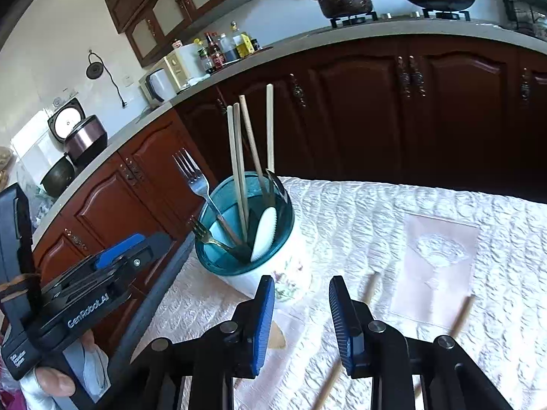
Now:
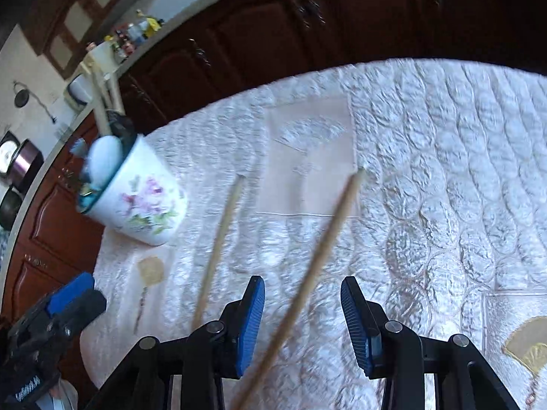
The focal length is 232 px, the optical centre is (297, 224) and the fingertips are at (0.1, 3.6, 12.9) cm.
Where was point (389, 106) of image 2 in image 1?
[502, 245]
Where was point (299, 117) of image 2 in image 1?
[435, 234]
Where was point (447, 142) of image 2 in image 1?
[530, 281]
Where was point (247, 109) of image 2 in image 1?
[389, 208]
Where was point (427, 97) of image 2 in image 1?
[527, 242]
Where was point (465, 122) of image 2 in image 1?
[544, 266]
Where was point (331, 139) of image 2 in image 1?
[457, 262]
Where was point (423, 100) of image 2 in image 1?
[524, 243]
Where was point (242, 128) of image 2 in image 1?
[381, 224]
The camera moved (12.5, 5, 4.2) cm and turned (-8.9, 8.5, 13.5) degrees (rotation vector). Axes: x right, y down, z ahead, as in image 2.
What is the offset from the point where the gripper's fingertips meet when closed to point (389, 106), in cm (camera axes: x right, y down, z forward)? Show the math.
Same point in image 1: (502, 245)
Lens distortion: too large to triangulate
Estimated depth ≈ 18.8 cm
Right of the camera ≈ 8.8 cm
Down from the camera ≈ -11.3 cm
From the fingertips = (right, down, depth) − fingertips = (8.8, -11.3, 18.8) − (0.1, 3.6, 12.9) = (8.7, -14.9, 5.9) cm
If I closed now, would that point be between the fingertips? no
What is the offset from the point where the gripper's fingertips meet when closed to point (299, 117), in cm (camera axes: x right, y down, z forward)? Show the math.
Same point in image 1: (435, 234)
Lens distortion: too large to triangulate
Estimated depth ≈ 22.8 cm
Right of the camera ≈ 0.2 cm
Down from the camera ≈ -11.4 cm
From the fingertips = (right, down, depth) − fingertips = (0.2, -11.4, 22.8) − (0.1, 3.6, 12.9) = (0.1, -15.0, 9.9) cm
If I closed now, would that point be between the fingertips? no
